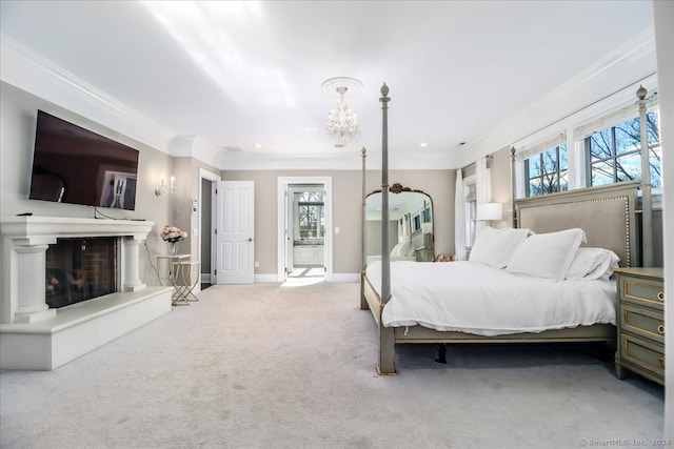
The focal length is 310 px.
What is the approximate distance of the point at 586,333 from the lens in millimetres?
2328

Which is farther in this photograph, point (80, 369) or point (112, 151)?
point (112, 151)

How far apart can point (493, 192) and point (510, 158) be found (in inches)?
24.4

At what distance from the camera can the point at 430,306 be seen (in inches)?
90.1

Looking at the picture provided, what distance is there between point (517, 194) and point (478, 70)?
6.90 feet

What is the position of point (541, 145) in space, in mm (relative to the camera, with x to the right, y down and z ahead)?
(2515, -970, 3861)

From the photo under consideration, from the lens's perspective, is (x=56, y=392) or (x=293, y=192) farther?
(x=293, y=192)

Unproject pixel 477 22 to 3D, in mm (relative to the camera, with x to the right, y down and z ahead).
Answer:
(994, -1430, 2225)

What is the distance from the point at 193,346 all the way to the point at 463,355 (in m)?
2.38

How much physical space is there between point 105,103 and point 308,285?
3976 mm

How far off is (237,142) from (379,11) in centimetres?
379

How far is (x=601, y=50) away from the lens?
261 centimetres

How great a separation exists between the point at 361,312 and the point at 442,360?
1523mm

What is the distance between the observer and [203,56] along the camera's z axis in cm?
262

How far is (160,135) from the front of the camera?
181 inches

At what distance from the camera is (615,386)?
210 cm

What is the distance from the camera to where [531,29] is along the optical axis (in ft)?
7.59

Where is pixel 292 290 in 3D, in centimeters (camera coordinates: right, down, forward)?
(-77, 114, 538)

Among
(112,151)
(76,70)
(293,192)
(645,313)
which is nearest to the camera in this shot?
(645,313)

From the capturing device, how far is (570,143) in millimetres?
3365

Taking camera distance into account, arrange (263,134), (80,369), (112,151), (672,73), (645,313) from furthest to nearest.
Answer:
(263,134) → (112,151) → (80,369) → (645,313) → (672,73)

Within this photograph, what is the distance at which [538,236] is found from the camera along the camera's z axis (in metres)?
3.01

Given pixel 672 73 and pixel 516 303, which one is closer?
pixel 672 73
